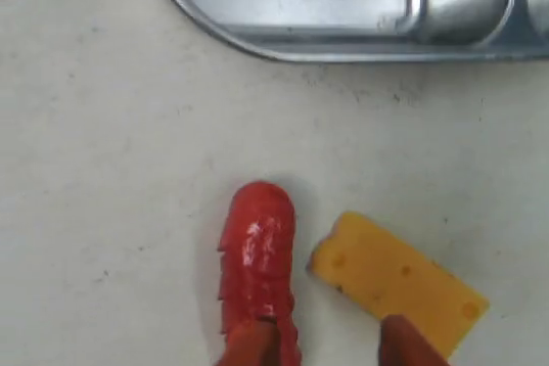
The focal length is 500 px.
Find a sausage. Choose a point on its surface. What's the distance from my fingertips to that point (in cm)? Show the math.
Where the fingertips would meet: at (332, 356), depth ≈ 12.0 cm
Sausage: at (260, 256), depth ≈ 18.6 cm
Ahead = object depth − fingertip depth = 18.6 − 12.0 = 6.6 cm
Right of the fingertips ≈ -2.6 cm
Down from the fingertips ≈ -1.9 cm
Distance = √(ahead² + right² + down²) = √(6.6² + (-2.6)² + (-1.9)²) = 7.3 cm
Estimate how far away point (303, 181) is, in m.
0.210
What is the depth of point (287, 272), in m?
0.194
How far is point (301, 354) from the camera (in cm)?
21.1
